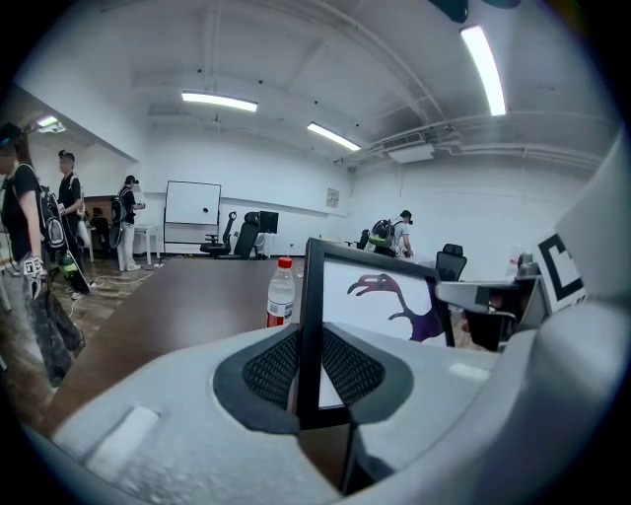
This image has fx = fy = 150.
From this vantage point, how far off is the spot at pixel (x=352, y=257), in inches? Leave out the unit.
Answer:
5.4
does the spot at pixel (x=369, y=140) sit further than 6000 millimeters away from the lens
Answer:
no
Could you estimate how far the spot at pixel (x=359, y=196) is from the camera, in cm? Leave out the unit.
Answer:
444.1
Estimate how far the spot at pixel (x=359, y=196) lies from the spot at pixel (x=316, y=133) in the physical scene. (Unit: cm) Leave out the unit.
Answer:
224.8
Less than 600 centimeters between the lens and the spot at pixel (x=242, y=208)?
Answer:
yes
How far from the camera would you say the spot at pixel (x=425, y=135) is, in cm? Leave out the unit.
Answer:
201.1
